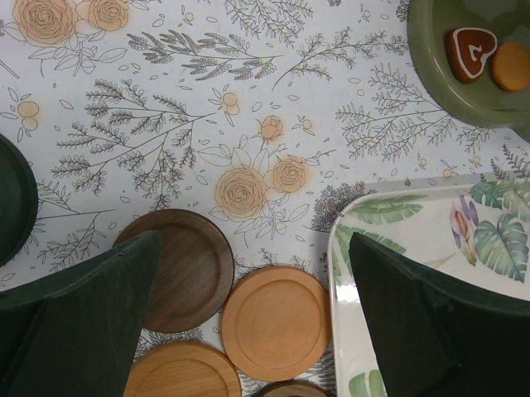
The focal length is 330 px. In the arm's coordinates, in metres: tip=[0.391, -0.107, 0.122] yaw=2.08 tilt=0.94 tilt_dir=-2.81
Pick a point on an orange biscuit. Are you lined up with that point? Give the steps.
Orange biscuit: at (510, 58)
Going straight down, the gripper lands at: (227, 230)
Offset right in the image ≈ 0.249 m
Offset up in the image ≈ 0.151 m
Image right, in the arm's axes = (cos(yaw), sin(yaw)) = (cos(2.08), sin(2.08)) = (-0.487, 0.873)
Image up, in the arm's axes = (-sin(yaw), cos(yaw)) = (-0.873, -0.487)
Move = offset right × image right + offset up × image up = 0.249 × (-0.487, 0.873) + 0.151 × (-0.873, -0.487) = (-0.253, 0.144) m
New position = tip + move = (0.391, -0.107) + (-0.253, 0.144) = (0.138, 0.037) m
Length of the move = √((-0.253)² + 0.144²) = 0.291 m
Lined up (within 0.02 m)? 0.291 ≥ 0.02, so no
